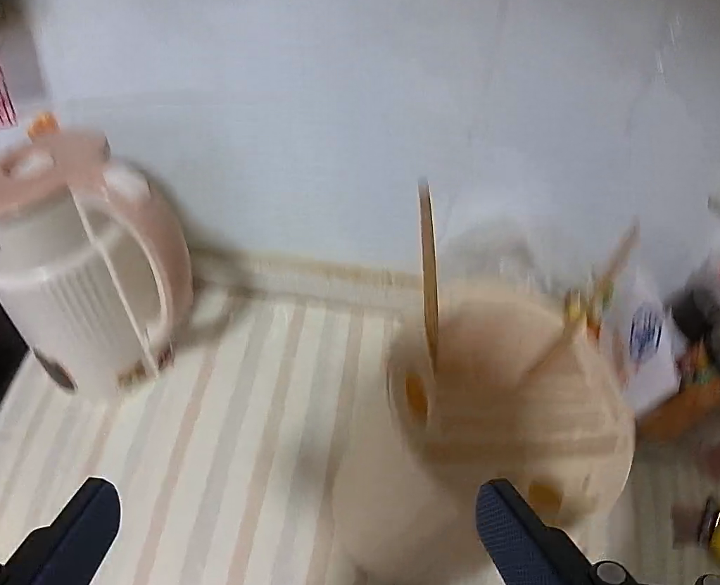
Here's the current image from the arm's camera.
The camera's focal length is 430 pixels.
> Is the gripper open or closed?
The gripper is open, with its two fingers spread wide apart.
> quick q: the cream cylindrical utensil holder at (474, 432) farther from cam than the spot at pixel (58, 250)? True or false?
False
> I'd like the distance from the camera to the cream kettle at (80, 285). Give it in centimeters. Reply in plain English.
I'd estimate 28.5 centimeters.
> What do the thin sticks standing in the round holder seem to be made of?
Wood or bamboo
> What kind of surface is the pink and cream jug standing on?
A pale surface with stripes
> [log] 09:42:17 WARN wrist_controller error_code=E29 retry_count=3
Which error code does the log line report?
E29
